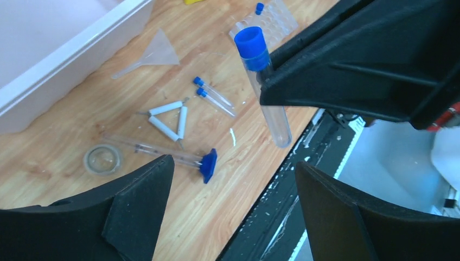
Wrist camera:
Prompt: If the funnel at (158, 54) is struck on the side facing away from the blue cap at (249, 41), which way does it get knocked from the camera's view, right or left?
Response: Right.

Prompt: Would shifting the funnel a little to the left in the picture bring it closer to the blue cap at (249, 41) there?
Response: No.

Prompt: Considering only the blue cap at (249, 41) and the funnel, is the blue cap at (249, 41) in the foreground or the background?
Response: The foreground.

Prompt: With depth measured from the camera, does `depth(the blue cap at (249, 41)) < depth(the funnel)` hold?
Response: Yes.

